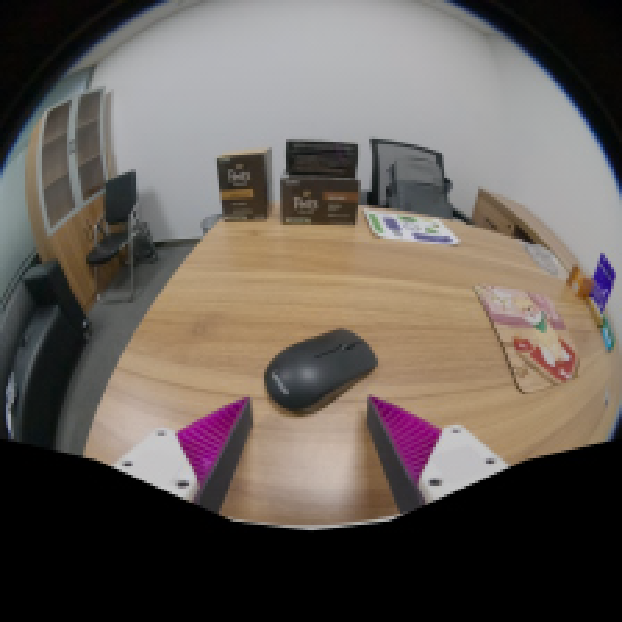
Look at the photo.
the black mouse at 309,373 range from camera (cm) = 19.6
required jaw opening for the black mouse at 309,373 (cm) = 5.9
